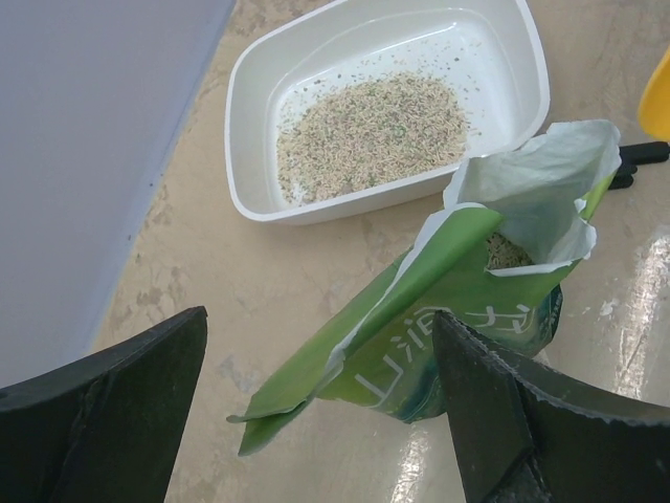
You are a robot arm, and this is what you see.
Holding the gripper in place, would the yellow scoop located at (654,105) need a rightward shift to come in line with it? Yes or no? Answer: No.
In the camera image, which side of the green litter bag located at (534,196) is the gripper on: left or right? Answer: Left.
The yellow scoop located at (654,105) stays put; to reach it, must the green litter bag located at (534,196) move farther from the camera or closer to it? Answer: Closer.
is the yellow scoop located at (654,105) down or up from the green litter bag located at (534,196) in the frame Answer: Up.
